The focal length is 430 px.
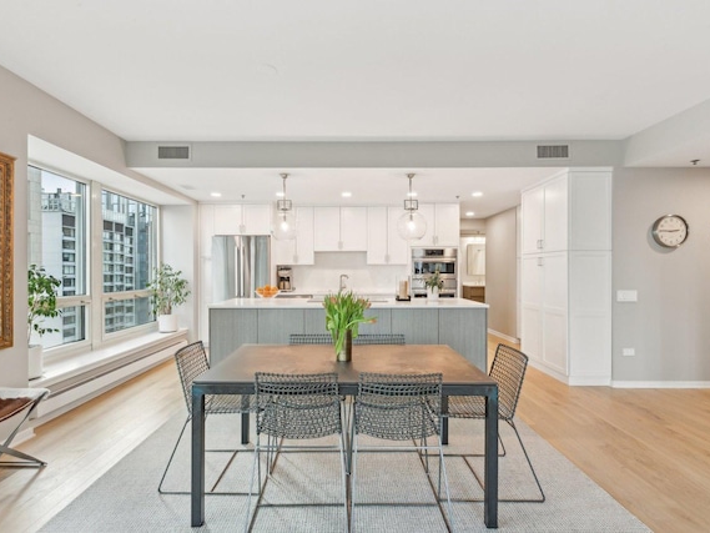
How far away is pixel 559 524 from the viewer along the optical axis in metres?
2.26

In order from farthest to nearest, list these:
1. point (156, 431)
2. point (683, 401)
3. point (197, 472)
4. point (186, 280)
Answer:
point (186, 280) > point (683, 401) > point (156, 431) > point (197, 472)

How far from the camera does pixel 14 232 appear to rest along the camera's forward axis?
10.1 ft

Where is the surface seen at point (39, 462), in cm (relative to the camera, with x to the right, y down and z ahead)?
(-211, 131, 282)

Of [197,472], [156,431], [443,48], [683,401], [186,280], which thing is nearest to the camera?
[197,472]

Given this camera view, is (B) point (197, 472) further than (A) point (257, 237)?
No

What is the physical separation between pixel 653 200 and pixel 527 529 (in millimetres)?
4186

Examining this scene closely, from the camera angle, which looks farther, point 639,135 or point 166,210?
point 166,210

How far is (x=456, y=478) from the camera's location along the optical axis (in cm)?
275

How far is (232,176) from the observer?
5.13m

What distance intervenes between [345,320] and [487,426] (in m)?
1.06

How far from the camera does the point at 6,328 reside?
9.84ft

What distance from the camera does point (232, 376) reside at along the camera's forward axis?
2.42m

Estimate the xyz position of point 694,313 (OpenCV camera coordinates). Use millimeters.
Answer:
(3772, 527, 4851)

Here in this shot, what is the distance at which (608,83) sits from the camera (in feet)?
10.8

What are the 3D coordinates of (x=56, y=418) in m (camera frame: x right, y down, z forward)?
(-2.63, 1.34, 3.72)

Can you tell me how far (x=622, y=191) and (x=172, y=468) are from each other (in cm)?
517

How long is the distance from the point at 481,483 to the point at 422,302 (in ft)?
7.76

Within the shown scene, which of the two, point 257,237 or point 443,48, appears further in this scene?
point 257,237

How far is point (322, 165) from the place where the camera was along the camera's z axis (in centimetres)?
470

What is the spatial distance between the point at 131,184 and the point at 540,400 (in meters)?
5.20

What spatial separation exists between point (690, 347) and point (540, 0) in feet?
14.5

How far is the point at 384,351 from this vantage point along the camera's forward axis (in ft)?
10.5
